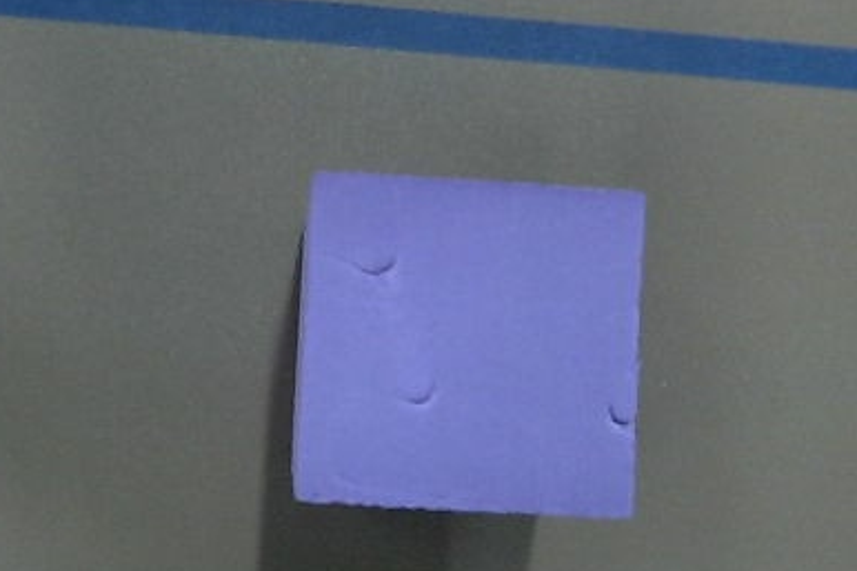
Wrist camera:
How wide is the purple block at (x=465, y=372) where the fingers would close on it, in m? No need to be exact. I'd put it at 0.06 meters.
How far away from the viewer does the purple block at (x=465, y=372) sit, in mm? 184 millimeters.
